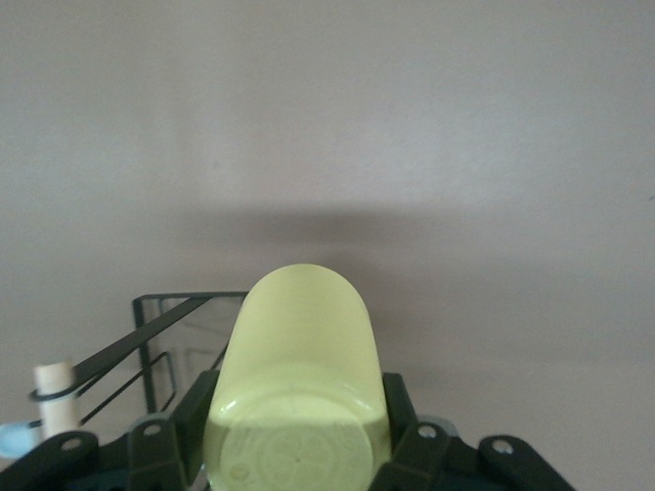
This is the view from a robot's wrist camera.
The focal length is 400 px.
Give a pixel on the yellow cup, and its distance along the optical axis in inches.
297,384, 4.3 inches
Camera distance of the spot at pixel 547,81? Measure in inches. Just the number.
11.6
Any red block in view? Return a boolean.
False
